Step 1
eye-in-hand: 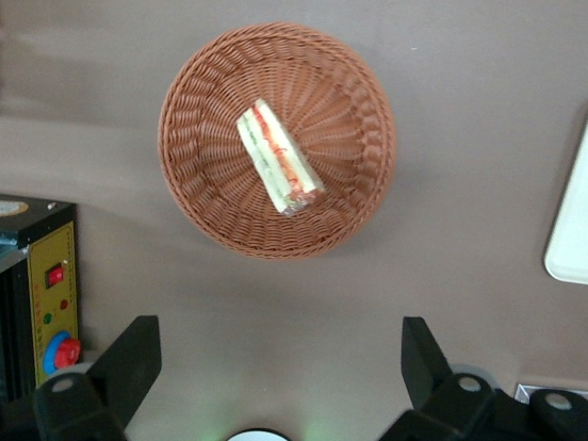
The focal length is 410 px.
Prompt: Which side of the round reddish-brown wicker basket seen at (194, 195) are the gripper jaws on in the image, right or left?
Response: right

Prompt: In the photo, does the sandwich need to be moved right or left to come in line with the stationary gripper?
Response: right

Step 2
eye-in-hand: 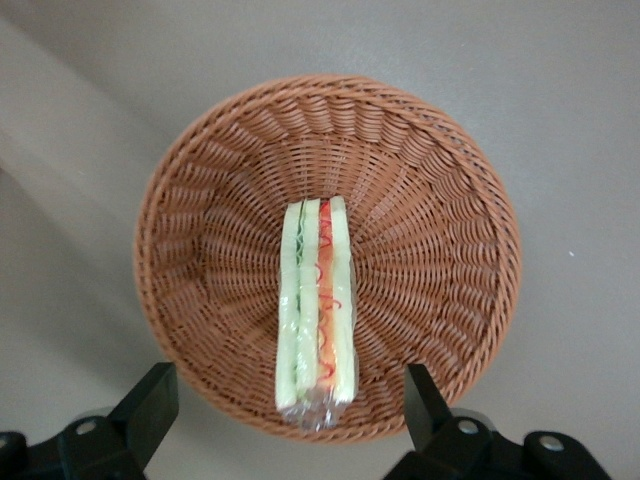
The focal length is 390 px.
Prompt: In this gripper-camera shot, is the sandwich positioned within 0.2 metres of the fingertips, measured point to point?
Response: yes

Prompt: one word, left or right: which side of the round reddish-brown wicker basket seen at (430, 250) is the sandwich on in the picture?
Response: left

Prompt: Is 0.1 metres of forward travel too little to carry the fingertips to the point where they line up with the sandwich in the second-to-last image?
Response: yes

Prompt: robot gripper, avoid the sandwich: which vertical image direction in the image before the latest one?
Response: down

